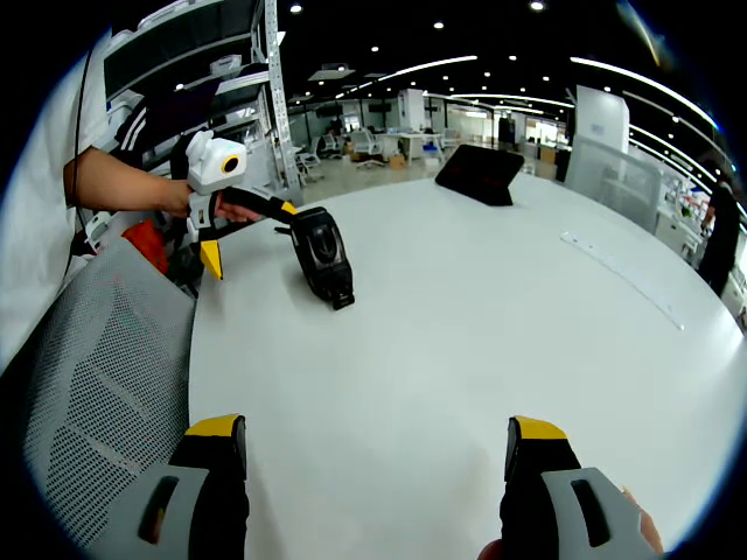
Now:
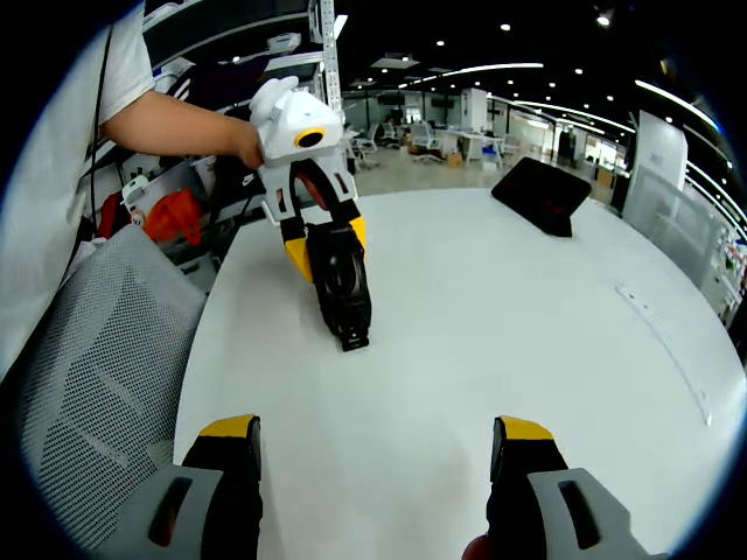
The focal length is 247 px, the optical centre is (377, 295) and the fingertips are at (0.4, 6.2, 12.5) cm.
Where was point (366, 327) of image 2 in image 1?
[350, 287]
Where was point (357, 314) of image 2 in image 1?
[341, 278]
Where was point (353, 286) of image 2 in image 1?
[335, 254]
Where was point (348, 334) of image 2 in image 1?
[336, 295]
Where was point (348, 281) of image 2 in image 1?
[331, 249]
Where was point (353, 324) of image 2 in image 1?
[339, 287]
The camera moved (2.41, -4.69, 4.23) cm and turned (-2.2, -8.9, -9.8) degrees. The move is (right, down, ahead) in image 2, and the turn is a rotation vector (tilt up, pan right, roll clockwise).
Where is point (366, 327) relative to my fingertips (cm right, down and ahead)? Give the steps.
In image 1: (350, 287)
Lens distortion: small
With the camera's turn undone = (350, 287) rotated by (2.2, 8.9, 9.8) degrees = (391, 276)
Parallax in y = 276 - 327 = -51 px
Pixels from centre = 276 - 295 = -19 px
Depth = (focal length · move down - pixels from centre · move ahead) / parallax = (247 · (-4.69) - (-19) · 4.23) / (-51) = (-1158.43 - (-80.37)) / (-51) = -1078.06 / (-51) = 21.1 cm
Right of the camera = (x - centre x) · depth / focal length = (366 - 377) · 21.1 / 247 = -0.9 cm
Down from the camera = (y - centre y) · depth / focal length = (327 - 295) · 21.1 / 247 = 2.7 cm
From the fingertips = (right, down, depth) - fingertips = (-0.9, 2.7, 21.1) - (0.4, 6.2, 12.5) = (-1.3, -3.5, 8.6) cm
Would closing now pinch that exact spot? no
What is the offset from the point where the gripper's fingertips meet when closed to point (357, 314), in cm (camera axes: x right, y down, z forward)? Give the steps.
In image 1: (341, 278)
Lens distortion: small
With the camera's turn undone = (341, 278) rotated by (2.2, 8.9, 9.8) degrees = (384, 266)
Parallax in y = 266 - 314 = -48 px
Pixels from centre = 266 - 295 = -29 px
Depth = (focal length · move down - pixels from centre · move ahead) / parallax = (247 · (-4.69) - (-29) · 4.23) / (-48) = (-1158.43 - (-122.67)) / (-48) = -1035.76 / (-48) = 21.6 cm
Right of the camera = (x - centre x) · depth / focal length = (357 - 377) · 21.6 / 247 = -1.7 cm
Down from the camera = (y - centre y) · depth / focal length = (314 - 295) · 21.6 / 247 = 1.7 cm
From the fingertips = (right, down, depth) - fingertips = (-1.7, 1.7, 21.6) - (0.4, 6.2, 12.5) = (-2.1, -4.5, 9.1) cm
Would closing now pinch that exact spot? no
